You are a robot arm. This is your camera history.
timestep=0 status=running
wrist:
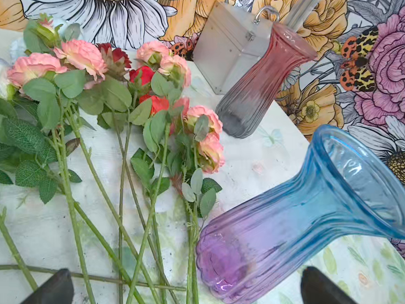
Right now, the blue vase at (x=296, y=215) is 5.8 inches from the gripper tips.
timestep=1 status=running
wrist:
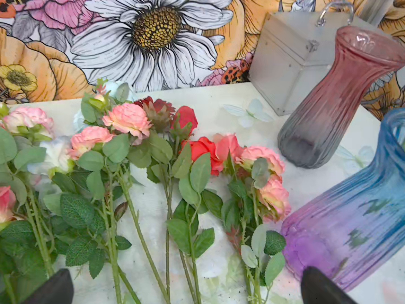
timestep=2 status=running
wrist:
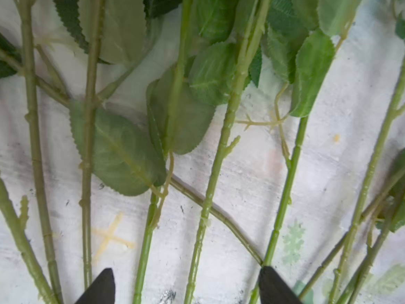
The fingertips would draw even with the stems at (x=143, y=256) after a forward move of 1.5 inches.
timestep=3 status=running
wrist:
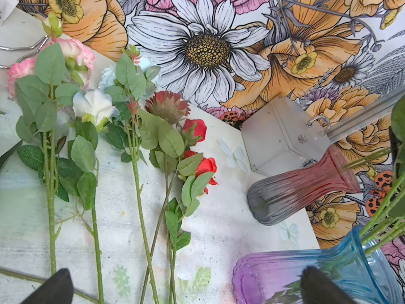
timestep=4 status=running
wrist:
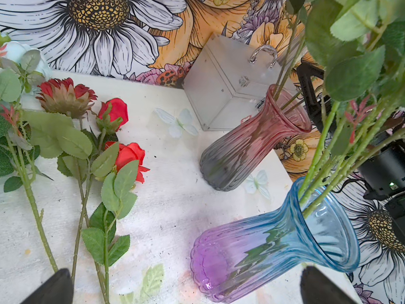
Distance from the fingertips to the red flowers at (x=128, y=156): 11.3 inches.
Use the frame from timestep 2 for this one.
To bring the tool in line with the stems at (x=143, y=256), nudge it left.
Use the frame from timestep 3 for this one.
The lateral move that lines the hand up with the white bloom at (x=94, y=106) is 5.5 inches to the left.
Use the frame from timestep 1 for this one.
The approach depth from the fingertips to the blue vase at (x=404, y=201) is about 3.5 inches.
